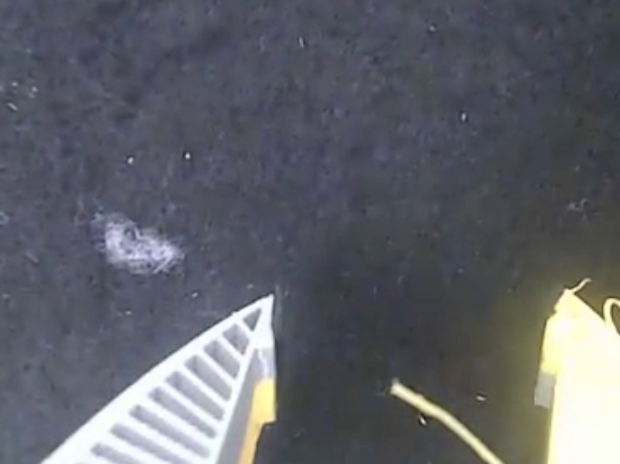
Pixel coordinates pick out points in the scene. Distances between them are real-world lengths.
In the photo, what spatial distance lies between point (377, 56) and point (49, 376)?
0.086m

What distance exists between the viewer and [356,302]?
14.9 centimetres

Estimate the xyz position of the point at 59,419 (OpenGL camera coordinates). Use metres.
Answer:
(-0.045, -0.034, -0.144)

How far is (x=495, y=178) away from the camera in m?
0.152

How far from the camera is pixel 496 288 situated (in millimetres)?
152

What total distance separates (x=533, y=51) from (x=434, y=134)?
2.7cm

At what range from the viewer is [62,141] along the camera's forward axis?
14.4 cm

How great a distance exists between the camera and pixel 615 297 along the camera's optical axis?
0.153m

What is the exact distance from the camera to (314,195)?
14.8 cm

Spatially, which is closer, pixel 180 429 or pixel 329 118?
pixel 180 429

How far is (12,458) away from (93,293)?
0.033 meters

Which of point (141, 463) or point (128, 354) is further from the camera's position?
point (128, 354)

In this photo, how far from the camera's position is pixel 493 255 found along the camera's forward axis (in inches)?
5.98

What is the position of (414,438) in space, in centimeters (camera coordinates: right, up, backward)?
(2.1, -4.1, -15.1)

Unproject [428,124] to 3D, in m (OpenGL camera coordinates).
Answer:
(0.024, 0.021, -0.151)

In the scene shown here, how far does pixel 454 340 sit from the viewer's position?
0.151 metres

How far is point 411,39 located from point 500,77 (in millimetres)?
20

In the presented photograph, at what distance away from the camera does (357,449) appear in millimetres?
150

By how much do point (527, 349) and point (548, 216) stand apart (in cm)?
2.7

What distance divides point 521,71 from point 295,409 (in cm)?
8.1
